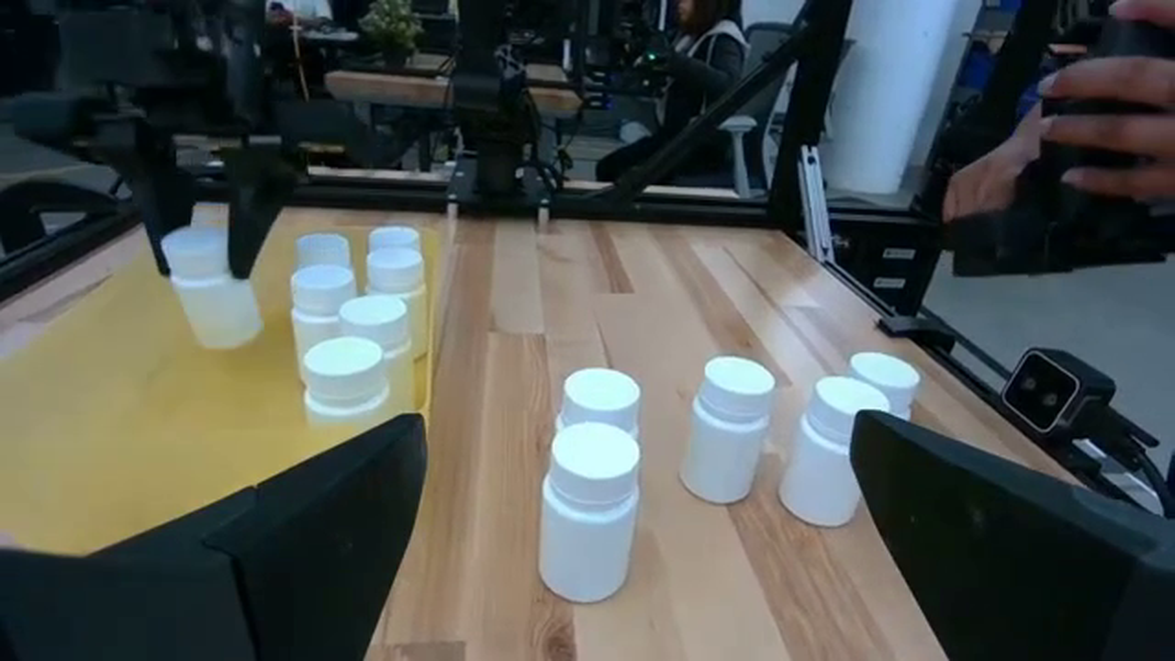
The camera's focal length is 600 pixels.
To pick up the bottle at column 212, row 294, how wide is it across? I need it in centimetres. Roughly is fine.
3 cm
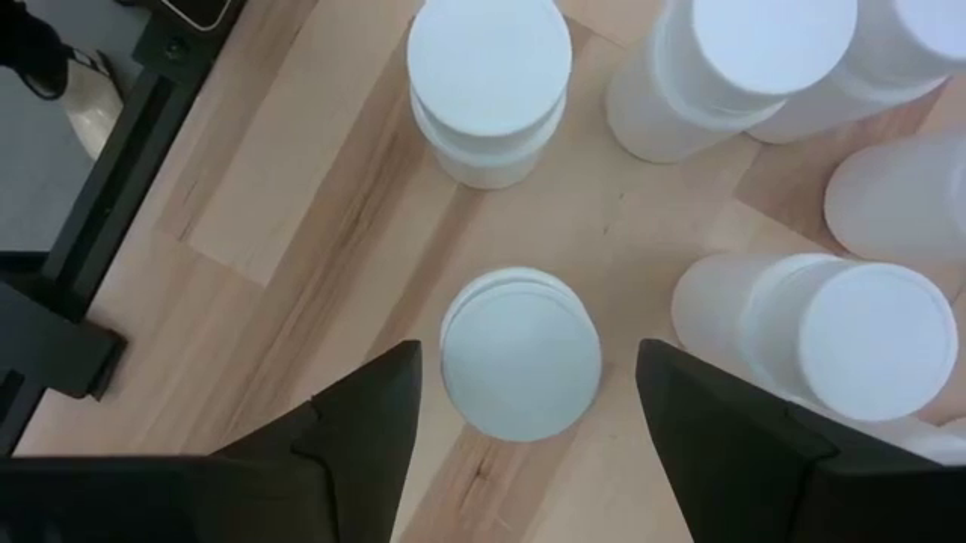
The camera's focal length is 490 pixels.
To pick up the small white capped pill bottle at column 521, row 355, how wide is it across? I need it in centimetres. Roughly is fine.
3 cm
